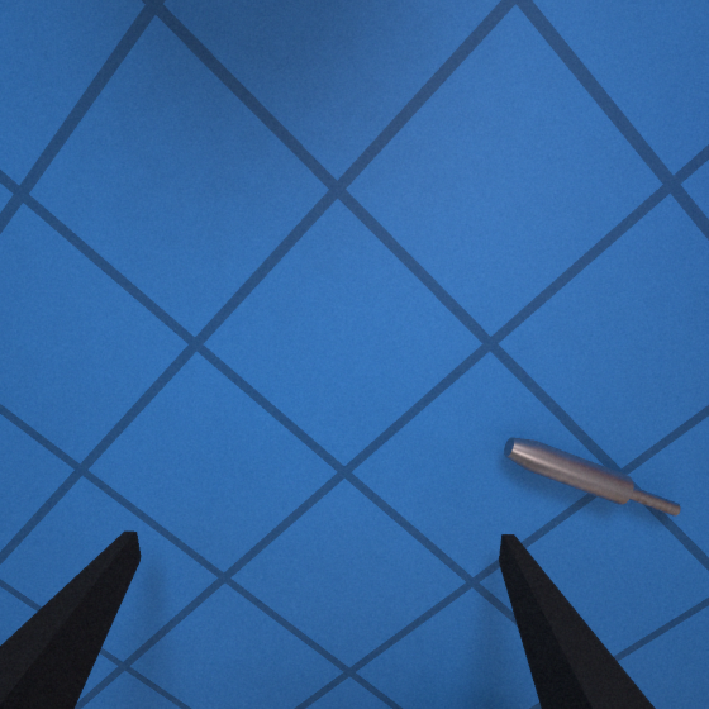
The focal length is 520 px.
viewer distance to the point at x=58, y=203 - 136 mm
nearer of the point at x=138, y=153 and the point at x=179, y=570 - the point at x=138, y=153
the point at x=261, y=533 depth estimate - 168 mm
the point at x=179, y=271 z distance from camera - 141 mm
